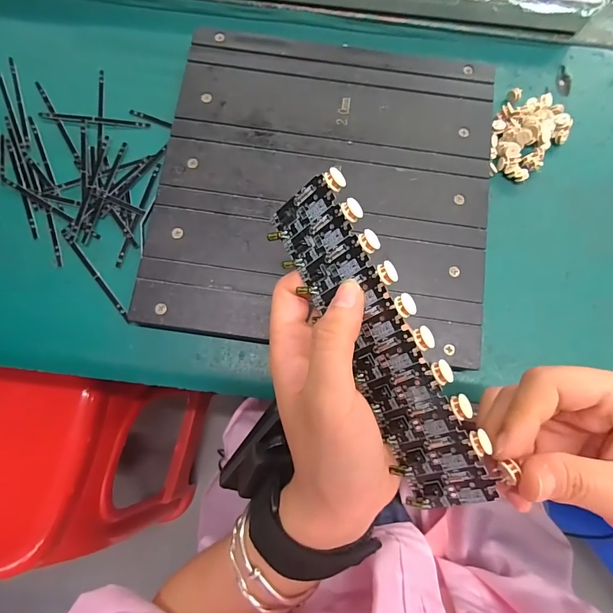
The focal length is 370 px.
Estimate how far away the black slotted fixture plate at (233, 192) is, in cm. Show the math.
Opposite edges: (159, 177), (486, 223)
Physical size ≈ 23.6 cm
Size in pixels = √((486 − 159)² + (223 − 177)²) = 330 px
Distance = focal length × physical size ÷ size in pixels = 370 × 23.6 ÷ 330 = 26.5 cm
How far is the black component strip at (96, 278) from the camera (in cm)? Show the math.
Opposite edges: (63, 230), (127, 318)
Physical size ≈ 7.6 cm
Size in pixels = √((127 − 63)² + (318 − 230)²) = 109 px
Distance = focal length × physical size ÷ size in pixels = 370 × 7.6 ÷ 109 = 25.8 cm
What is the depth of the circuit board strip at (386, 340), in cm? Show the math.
Opposite edges: (296, 192), (479, 502)
Physical size ≈ 16.2 cm
Size in pixels = √((479 − 296)² + (502 − 192)²) = 360 px
Distance = focal length × physical size ÷ size in pixels = 370 × 16.2 ÷ 360 = 16.6 cm
